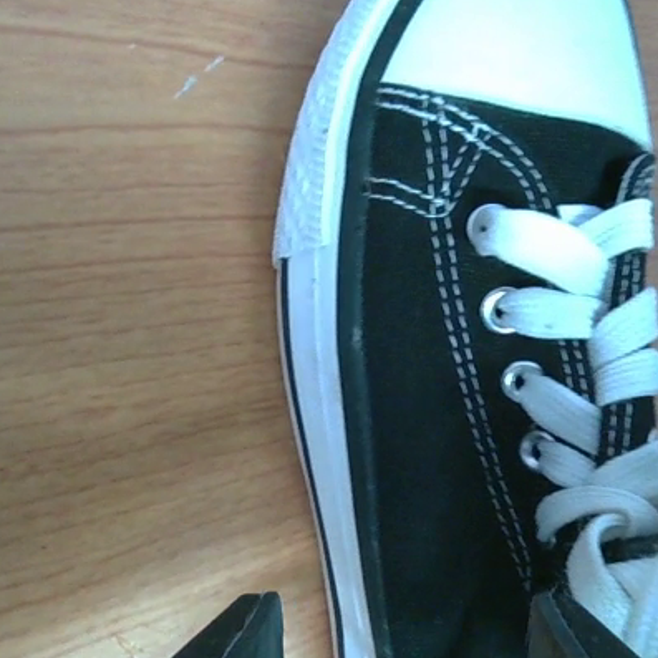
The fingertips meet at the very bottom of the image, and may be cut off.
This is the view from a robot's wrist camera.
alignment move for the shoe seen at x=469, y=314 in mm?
Shift 13 mm to the right and 31 mm up.
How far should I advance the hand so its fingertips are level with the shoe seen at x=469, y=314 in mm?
57 mm in the pointing direction.
